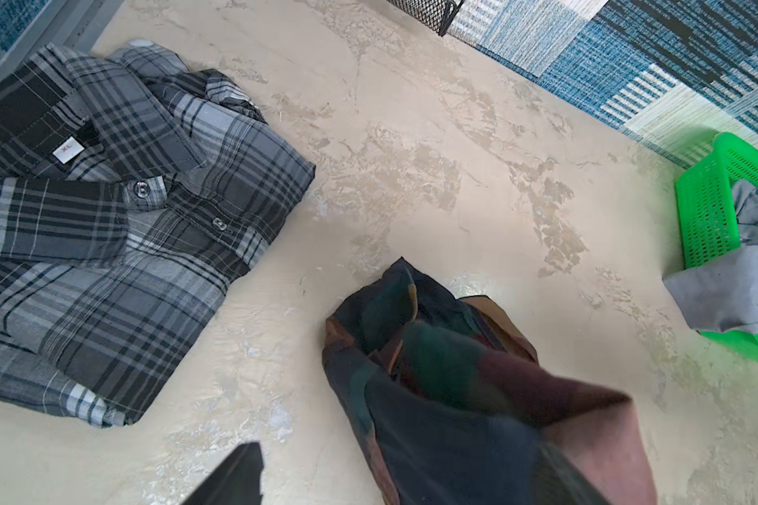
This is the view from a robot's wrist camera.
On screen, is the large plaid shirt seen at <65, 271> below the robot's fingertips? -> no
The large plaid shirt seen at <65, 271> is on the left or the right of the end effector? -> left
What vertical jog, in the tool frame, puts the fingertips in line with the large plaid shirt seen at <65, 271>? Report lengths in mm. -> 46 down
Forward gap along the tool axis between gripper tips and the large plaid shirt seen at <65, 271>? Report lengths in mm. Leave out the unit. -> 182
